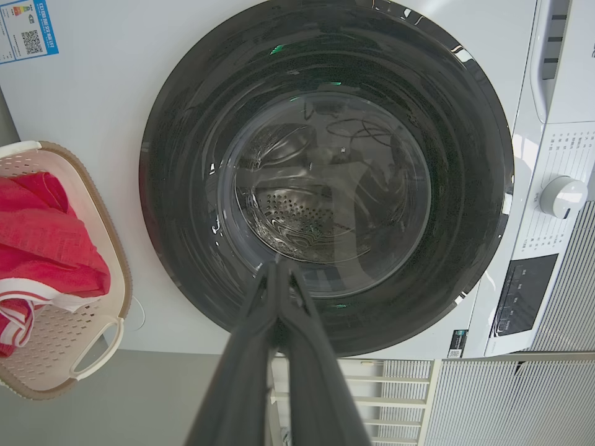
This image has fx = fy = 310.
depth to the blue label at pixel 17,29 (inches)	13
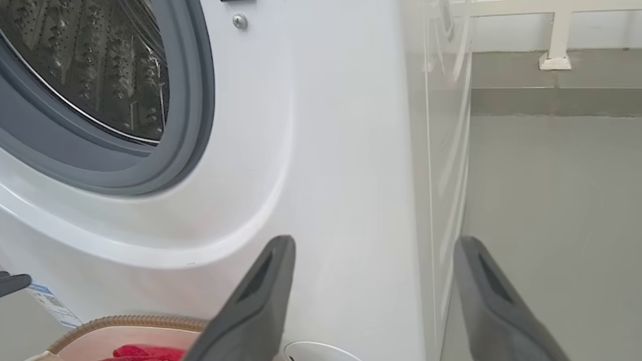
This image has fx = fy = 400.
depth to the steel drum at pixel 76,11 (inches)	22
